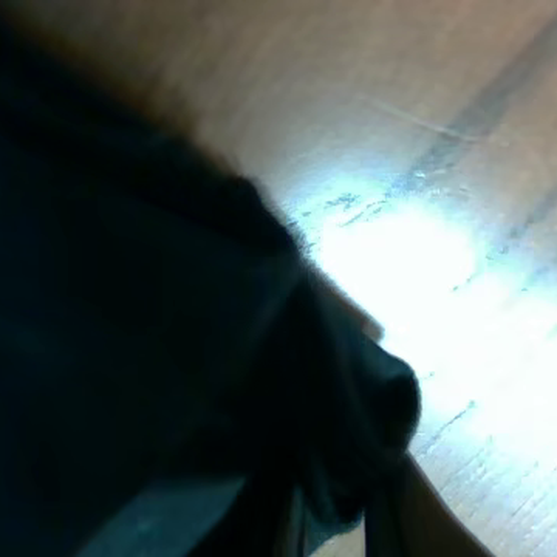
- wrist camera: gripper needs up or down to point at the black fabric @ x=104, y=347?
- up
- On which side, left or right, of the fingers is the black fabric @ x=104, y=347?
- left
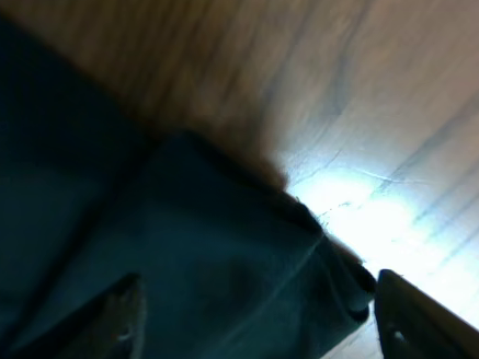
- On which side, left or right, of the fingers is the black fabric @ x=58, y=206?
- left
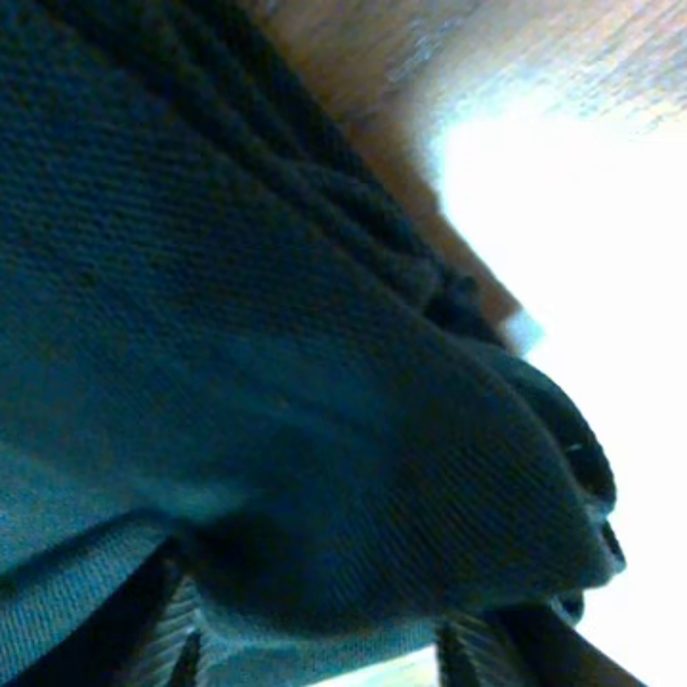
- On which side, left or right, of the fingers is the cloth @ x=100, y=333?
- left
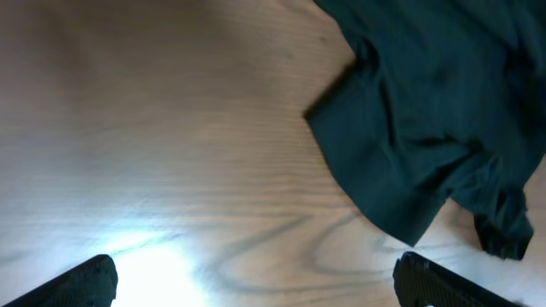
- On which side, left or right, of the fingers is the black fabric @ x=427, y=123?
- right
